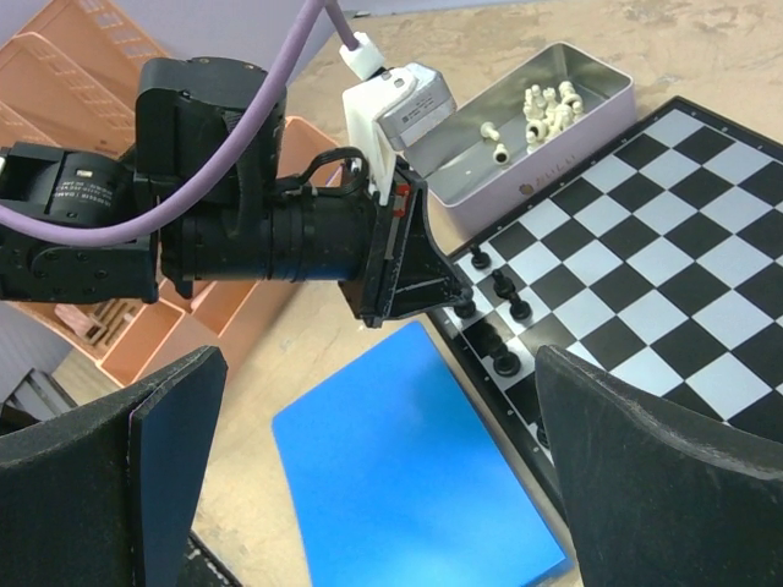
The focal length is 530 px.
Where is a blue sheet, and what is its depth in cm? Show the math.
Location: (415, 510)
Edges: (307, 558), (494, 442)
Size in the image = √((494 − 307)² + (558 − 442)²) = 220 px
Physical size ≈ 15.9 cm
Distance = focal length × physical size / size in the image = 530 × 15.9 / 220 = 38.3 cm
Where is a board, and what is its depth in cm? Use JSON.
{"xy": [693, 259], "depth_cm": 36.3}
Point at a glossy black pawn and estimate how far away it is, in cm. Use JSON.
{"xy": [480, 257], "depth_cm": 43.9}
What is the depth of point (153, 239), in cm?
26.9
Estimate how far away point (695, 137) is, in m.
0.42
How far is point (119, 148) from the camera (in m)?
0.67
